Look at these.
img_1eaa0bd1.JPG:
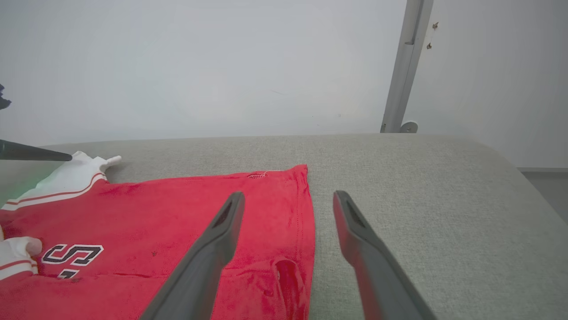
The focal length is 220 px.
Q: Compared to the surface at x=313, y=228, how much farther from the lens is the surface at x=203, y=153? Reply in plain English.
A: 0.141 m more distance.
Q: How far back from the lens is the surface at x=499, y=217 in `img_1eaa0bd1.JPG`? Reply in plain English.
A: 0.223 m.
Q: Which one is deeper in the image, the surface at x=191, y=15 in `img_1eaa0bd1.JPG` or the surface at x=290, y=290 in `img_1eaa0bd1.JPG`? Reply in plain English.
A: I think the surface at x=191, y=15 in `img_1eaa0bd1.JPG`.
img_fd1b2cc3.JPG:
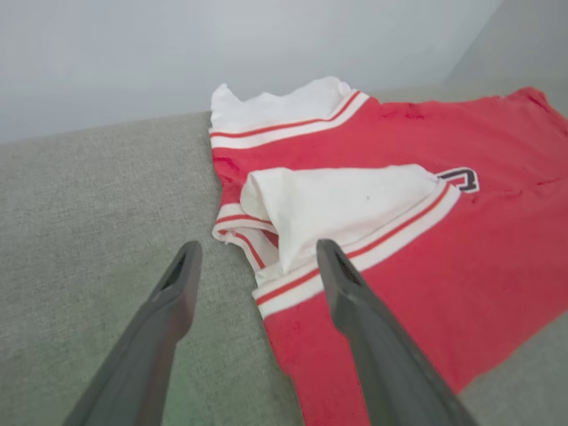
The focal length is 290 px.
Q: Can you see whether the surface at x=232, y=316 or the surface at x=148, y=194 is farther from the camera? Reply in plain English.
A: That would be the surface at x=148, y=194.
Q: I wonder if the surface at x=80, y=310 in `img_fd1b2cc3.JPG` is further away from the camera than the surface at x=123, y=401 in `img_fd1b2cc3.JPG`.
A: yes
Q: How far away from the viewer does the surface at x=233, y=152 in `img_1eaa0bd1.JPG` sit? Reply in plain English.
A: It's roughly 0.360 m from the lens.
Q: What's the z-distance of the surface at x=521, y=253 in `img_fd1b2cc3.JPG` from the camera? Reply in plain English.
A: 0.218 m or so.
